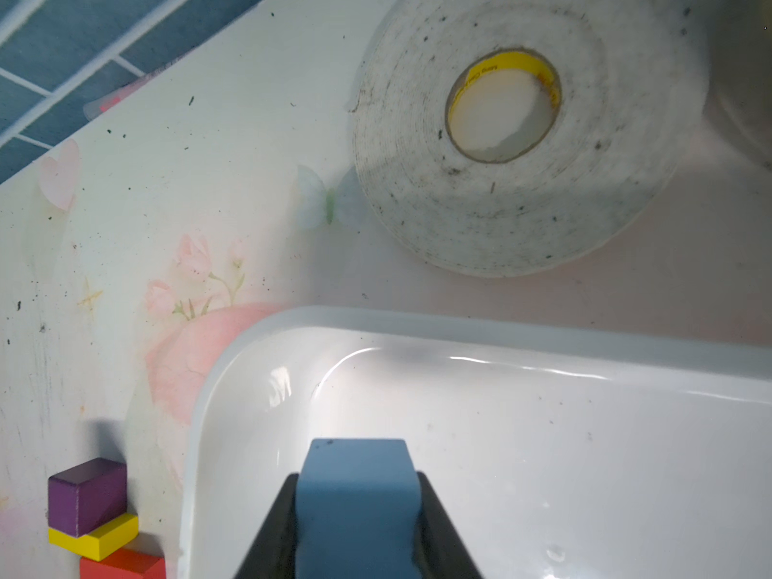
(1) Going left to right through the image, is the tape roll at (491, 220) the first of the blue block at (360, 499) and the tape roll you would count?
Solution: no
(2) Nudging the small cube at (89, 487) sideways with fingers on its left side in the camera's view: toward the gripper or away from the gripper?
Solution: toward the gripper
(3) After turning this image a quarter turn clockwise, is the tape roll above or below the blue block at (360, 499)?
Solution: below
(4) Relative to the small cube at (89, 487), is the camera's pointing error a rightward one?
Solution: yes
